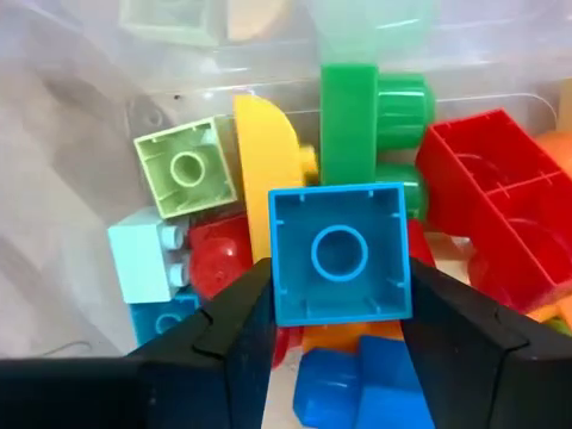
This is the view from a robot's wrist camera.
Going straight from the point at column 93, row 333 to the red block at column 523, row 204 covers 0.20 meters.
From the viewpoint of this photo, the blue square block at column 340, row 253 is 0.10 meters away.
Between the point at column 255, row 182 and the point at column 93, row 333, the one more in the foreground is the point at column 255, row 182.
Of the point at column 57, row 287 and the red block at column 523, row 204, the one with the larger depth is the point at column 57, row 287.
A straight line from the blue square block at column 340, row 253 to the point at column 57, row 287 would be 0.16 meters long.
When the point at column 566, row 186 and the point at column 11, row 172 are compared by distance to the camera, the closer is the point at column 566, row 186.
